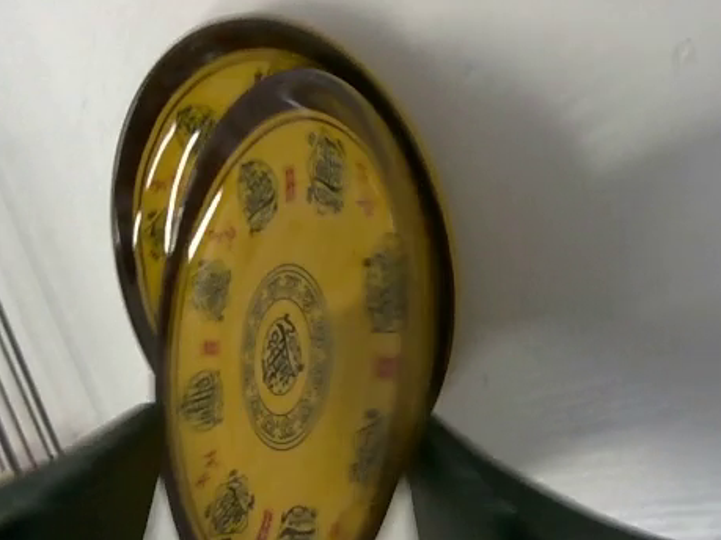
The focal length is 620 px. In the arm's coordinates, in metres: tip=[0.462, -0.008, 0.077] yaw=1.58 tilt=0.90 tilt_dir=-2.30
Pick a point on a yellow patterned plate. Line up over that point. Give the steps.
Yellow patterned plate: at (292, 346)
Going straight down, the gripper lands at: (283, 419)
Error right in the picture ≈ -0.002 m
Error up in the picture ≈ 0.017 m
Picture right, in the arm's axes = (cos(yaw), sin(yaw)) = (cos(1.58), sin(1.58)) = (-0.009, 1.000)
Picture up, in the arm's axes = (-sin(yaw), cos(yaw)) = (-1.000, -0.009)
Move = error right · picture right + error up · picture up = -0.002 · (-0.009, 1.000) + 0.017 · (-1.000, -0.009) = (-0.017, -0.002) m
Goal = tip + move = (0.462, -0.008) + (-0.017, -0.002) = (0.445, -0.010) m
Distance to move = √((-0.017)² + (-0.002)²) = 0.017 m
Lined up already (within 0.02 m)? 0.017 < 0.02, so yes
